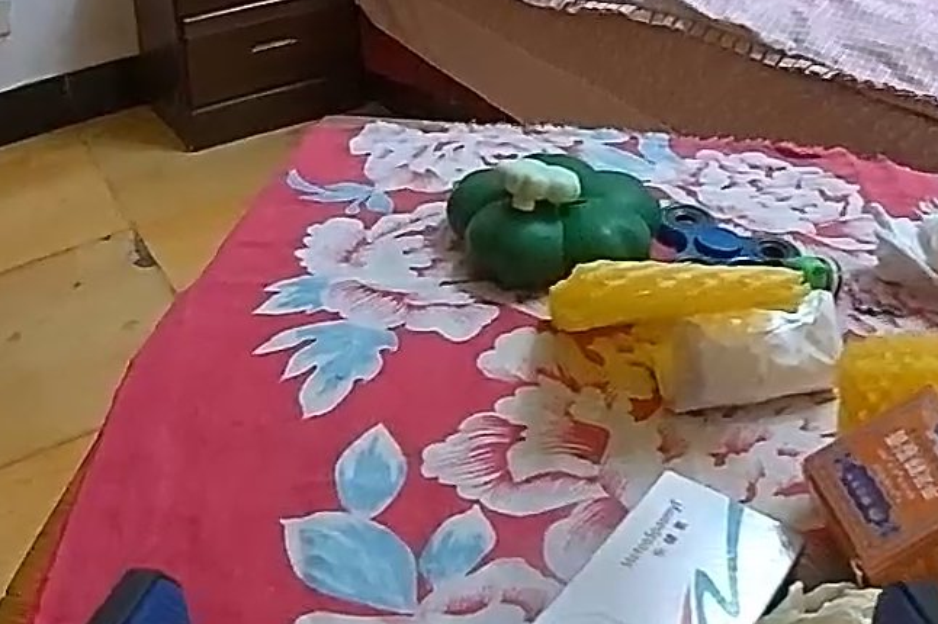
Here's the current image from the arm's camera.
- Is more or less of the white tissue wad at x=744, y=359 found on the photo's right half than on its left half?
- more
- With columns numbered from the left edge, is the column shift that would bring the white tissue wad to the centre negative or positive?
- negative
